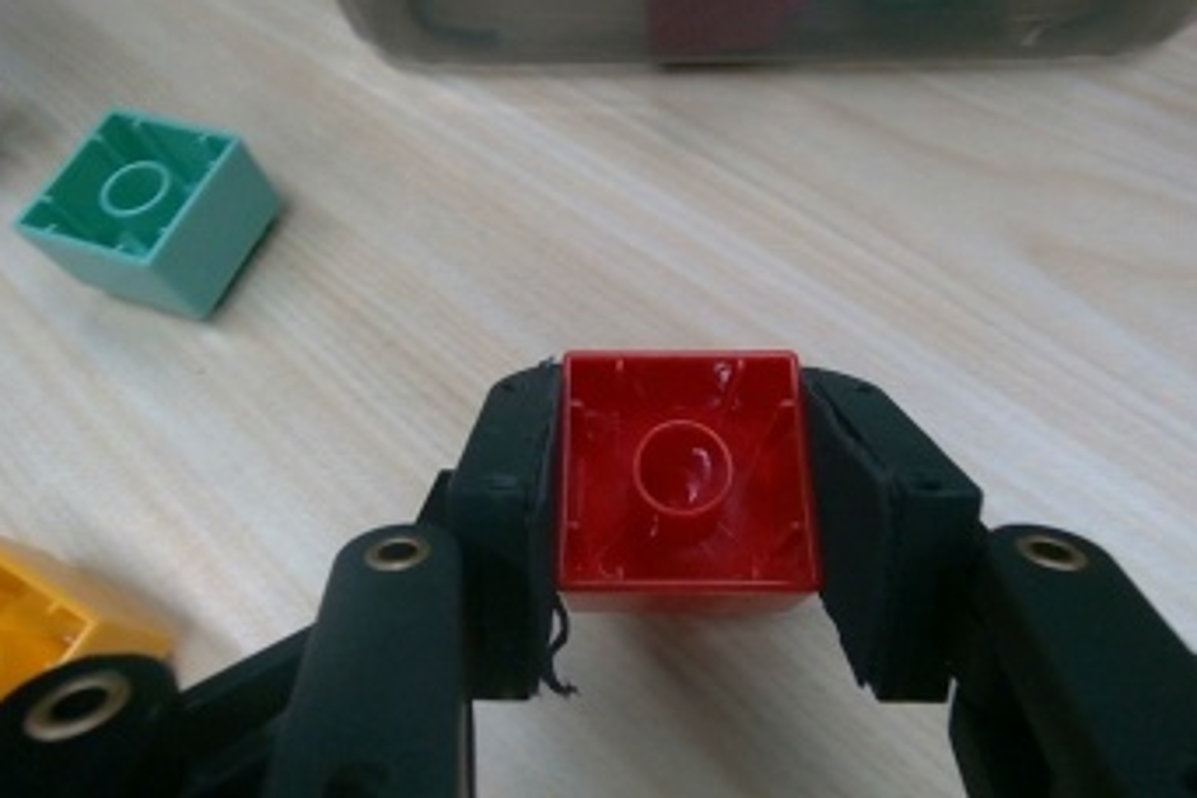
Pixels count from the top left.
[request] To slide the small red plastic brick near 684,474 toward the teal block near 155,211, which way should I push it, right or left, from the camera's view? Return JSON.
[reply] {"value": "left"}
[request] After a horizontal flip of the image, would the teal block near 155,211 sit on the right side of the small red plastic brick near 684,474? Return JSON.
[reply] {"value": "yes"}
